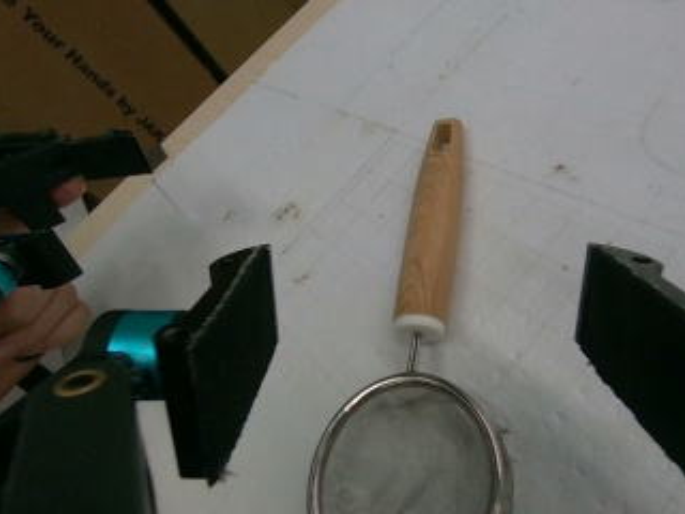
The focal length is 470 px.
Which sits further from the lens, the spot at x=322, y=416 or the spot at x=193, y=300? The spot at x=193, y=300.
Estimate the camera's range to the spot at x=553, y=80. 23.6 centimeters.
distance from camera to the spot at x=120, y=232? 38.8 centimeters.
how far away is the spot at x=433, y=414 from the camera in this shot 17.2 centimeters.
